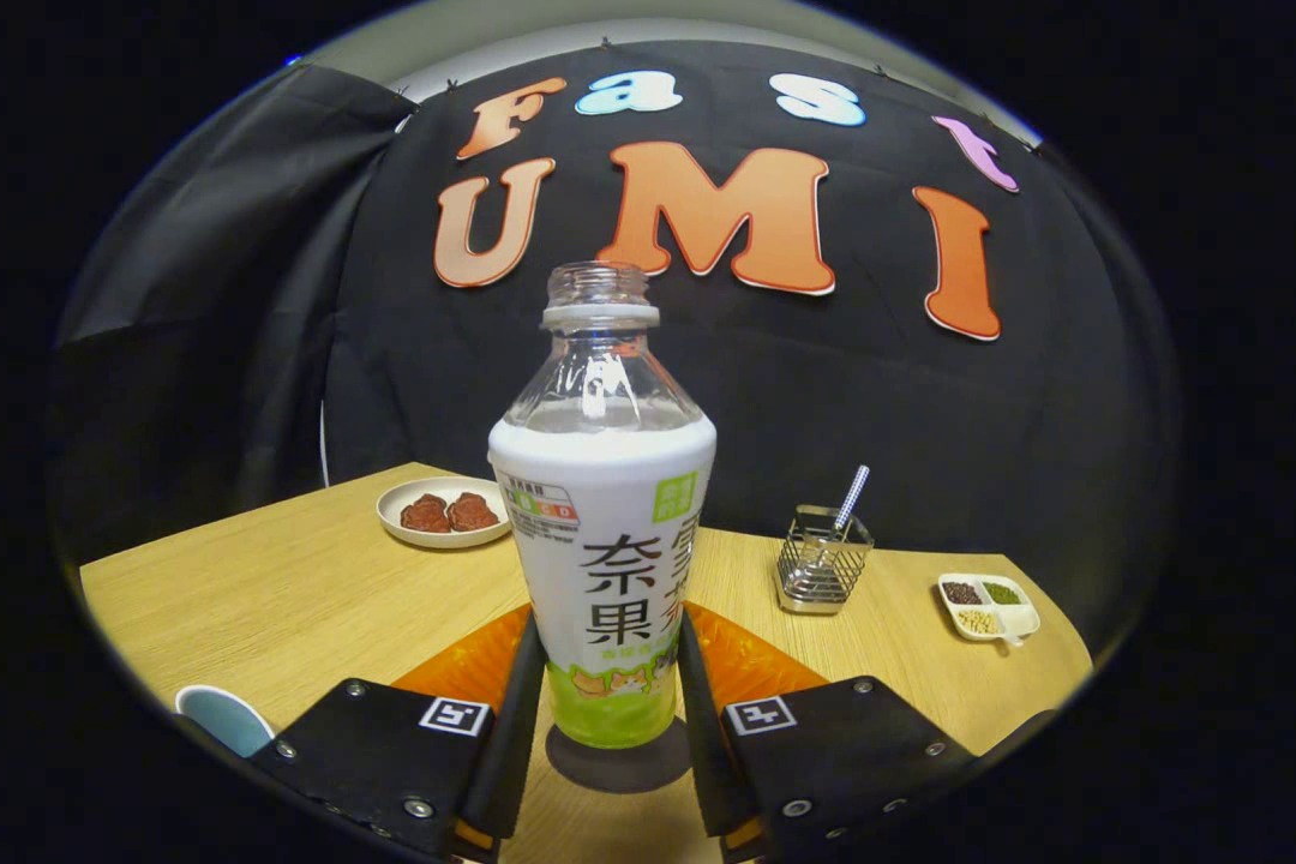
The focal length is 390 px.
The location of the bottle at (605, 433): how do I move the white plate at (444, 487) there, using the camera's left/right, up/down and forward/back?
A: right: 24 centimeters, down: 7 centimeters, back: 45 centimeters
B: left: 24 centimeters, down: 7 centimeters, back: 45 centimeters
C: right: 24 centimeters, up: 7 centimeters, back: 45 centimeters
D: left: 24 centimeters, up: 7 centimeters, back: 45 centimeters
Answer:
C: right: 24 centimeters, up: 7 centimeters, back: 45 centimeters
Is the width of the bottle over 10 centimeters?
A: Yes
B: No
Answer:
B: No
